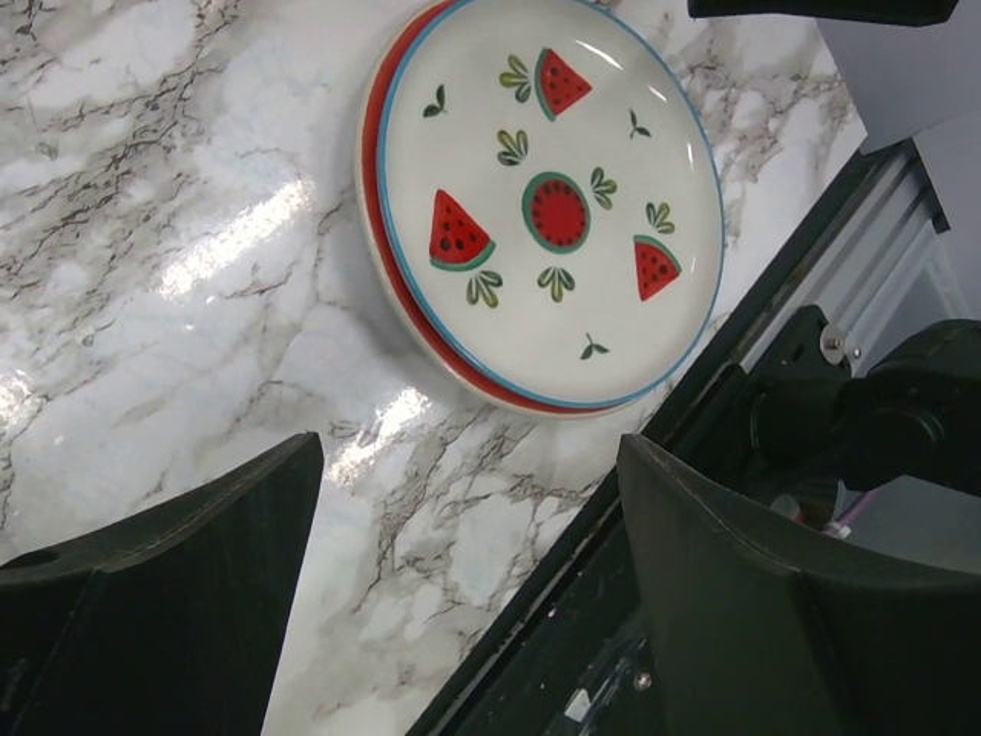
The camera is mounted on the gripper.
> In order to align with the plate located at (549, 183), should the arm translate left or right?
right
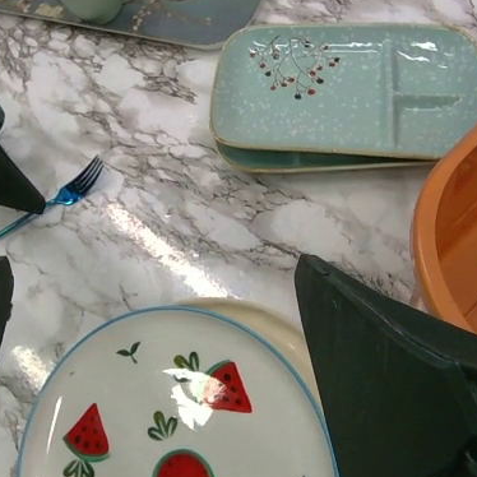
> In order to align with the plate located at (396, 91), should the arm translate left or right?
right
